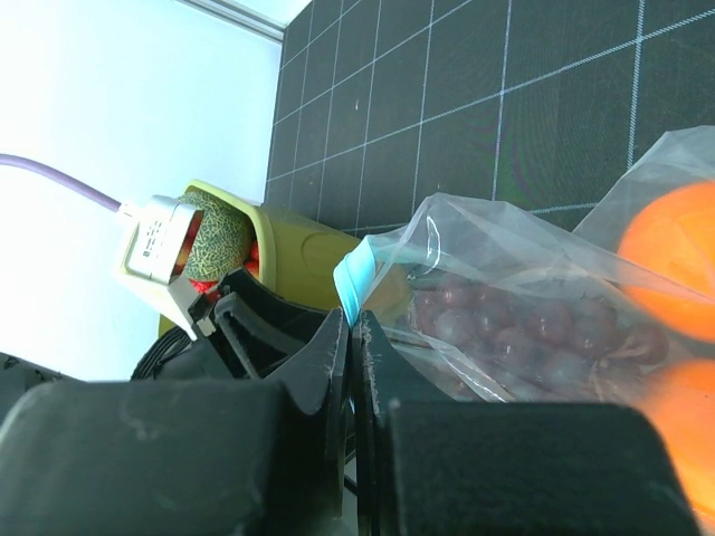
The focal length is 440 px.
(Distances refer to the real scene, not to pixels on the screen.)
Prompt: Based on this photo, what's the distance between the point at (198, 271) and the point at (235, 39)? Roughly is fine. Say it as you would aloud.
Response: twenty-one inches

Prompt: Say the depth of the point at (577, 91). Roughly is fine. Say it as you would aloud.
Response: twelve inches

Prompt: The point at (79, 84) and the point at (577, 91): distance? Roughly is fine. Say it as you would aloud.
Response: twenty-nine inches

